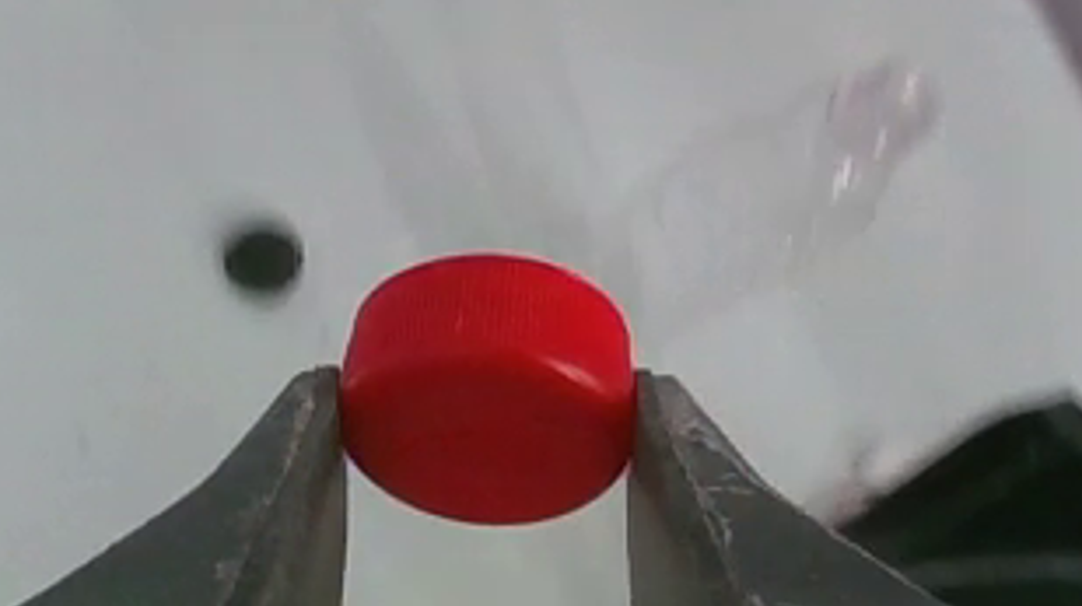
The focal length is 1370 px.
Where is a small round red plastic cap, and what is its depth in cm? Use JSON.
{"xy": [484, 366], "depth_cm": 13.5}
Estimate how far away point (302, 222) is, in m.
0.566
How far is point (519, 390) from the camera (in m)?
0.136
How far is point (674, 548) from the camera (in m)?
0.104
